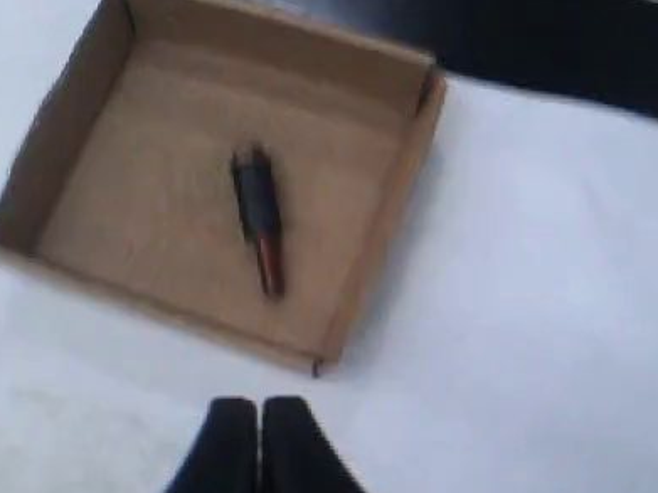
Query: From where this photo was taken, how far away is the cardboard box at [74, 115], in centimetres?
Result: Approx. 37.6 cm.
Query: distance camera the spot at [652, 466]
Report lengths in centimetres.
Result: Approx. 35.8 cm.
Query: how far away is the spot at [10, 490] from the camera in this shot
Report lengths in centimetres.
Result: Approx. 35.2 cm.
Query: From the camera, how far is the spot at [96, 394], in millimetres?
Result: Approx. 363 mm.
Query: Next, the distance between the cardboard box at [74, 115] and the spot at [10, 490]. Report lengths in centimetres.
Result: Approx. 17.0 cm.
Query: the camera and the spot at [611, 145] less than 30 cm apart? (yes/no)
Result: No.
